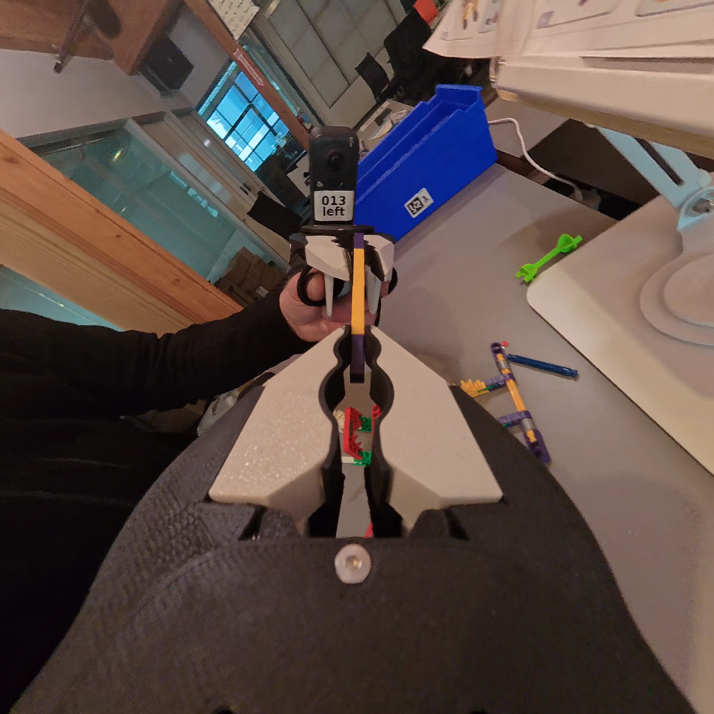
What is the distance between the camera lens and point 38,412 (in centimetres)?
32.0

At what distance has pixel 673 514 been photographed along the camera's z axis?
0.161 m

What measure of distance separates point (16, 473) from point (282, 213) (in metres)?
2.535

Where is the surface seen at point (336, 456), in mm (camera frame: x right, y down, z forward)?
(-5, 25, 74)

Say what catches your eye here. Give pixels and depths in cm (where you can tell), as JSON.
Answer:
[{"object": "blue rod", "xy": [540, 364], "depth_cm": 24.6}, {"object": "yellow rod", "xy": [358, 288], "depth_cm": 15.8}, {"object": "yellow-and-purple assembly", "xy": [514, 401], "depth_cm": 24.3}, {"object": "red-and-green assembly", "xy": [355, 433]}, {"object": "green rod", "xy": [548, 257], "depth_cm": 29.4}, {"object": "blue bin", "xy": [421, 162], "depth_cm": 45.7}]

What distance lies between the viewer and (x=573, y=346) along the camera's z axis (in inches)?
9.57

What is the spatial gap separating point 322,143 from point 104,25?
18.478ft

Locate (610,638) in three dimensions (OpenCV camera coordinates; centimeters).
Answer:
(3.8, 4.2, 4.5)

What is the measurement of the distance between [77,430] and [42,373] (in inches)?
3.25

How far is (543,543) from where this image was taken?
0.056 m

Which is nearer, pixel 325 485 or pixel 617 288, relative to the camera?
pixel 325 485

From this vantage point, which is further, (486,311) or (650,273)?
(486,311)

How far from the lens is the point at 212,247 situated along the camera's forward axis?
12.395 feet

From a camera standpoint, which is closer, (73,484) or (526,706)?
(526,706)

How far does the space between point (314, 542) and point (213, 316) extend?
0.883m

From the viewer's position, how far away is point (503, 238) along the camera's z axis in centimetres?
36.7

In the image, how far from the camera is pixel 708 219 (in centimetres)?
22.1

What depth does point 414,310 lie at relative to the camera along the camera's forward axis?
0.405m
